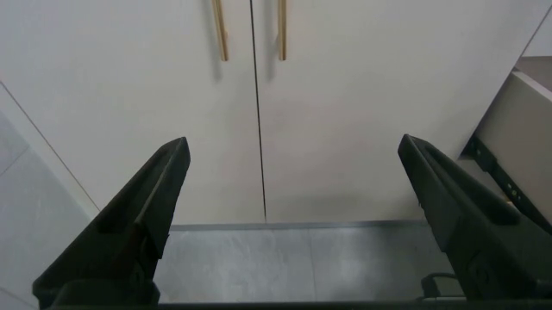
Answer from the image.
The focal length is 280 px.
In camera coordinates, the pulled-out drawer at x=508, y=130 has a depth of 48.5 cm.
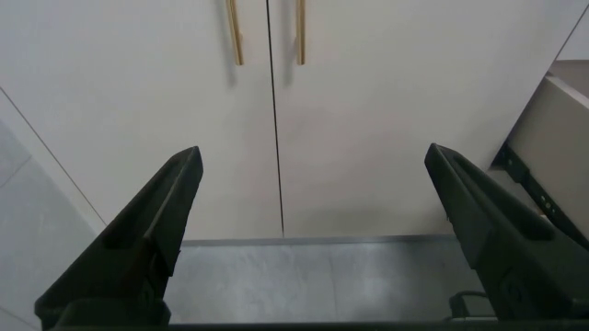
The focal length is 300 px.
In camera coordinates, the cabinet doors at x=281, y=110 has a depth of 47.6 cm.
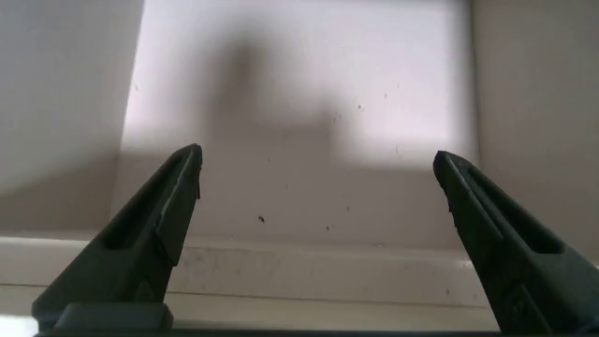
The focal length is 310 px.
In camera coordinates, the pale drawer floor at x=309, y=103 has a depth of 28.0 cm.
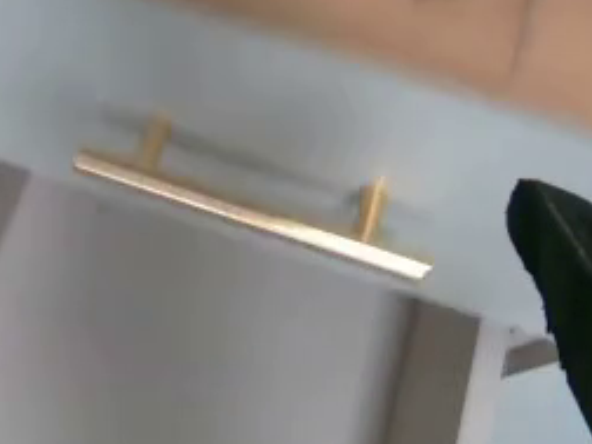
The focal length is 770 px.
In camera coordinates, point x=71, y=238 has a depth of 58.4 cm.
